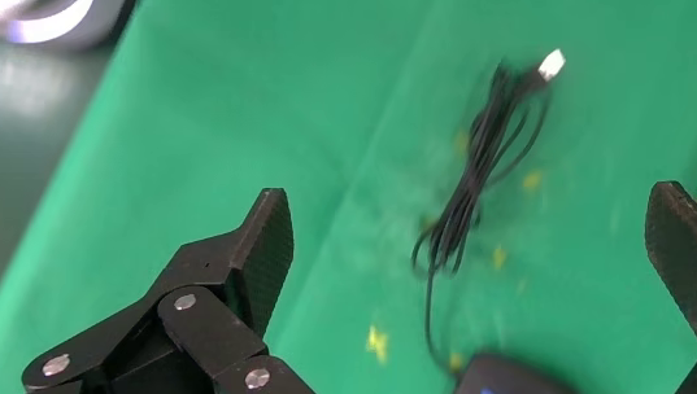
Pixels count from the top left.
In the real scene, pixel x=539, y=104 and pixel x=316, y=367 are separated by 23 cm, point to point.
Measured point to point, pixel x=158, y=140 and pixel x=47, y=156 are 7 cm apart.
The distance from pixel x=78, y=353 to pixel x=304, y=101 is 27 cm.
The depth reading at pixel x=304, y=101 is 36 cm.
